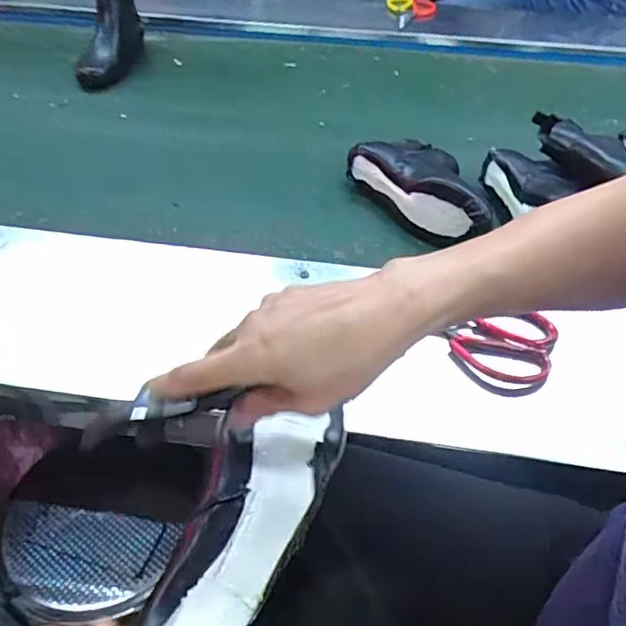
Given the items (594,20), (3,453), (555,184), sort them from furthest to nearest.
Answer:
(594,20)
(3,453)
(555,184)

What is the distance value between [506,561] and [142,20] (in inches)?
47.54

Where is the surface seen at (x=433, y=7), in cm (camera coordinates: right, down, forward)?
(26.1, -66.2, 125.4)

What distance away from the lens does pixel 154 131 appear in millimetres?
981

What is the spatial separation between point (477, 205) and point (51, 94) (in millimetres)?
778

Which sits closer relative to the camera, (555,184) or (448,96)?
(555,184)

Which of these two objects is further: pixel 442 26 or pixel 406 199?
pixel 442 26

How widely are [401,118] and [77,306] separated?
1.989ft

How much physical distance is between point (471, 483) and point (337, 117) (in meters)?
0.687

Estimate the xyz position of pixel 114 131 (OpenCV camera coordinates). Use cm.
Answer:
(-32.8, -30.1, 98.0)

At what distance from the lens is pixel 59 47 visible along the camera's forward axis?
1.159 m

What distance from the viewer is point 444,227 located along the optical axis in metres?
0.727

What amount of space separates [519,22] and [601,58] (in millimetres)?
228

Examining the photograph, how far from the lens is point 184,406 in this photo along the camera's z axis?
325mm

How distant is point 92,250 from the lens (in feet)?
2.313

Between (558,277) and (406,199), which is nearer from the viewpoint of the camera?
(558,277)

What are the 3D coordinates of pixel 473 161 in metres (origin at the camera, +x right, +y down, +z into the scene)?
(0.260, -0.245, 0.930)

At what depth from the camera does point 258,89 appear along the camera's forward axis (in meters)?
1.041

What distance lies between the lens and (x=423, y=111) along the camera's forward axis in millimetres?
1032

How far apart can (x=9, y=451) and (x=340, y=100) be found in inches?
31.49

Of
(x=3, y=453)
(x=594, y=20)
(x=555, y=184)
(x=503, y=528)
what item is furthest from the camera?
(x=594, y=20)

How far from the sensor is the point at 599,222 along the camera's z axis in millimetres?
325

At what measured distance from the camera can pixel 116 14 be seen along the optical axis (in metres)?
1.042
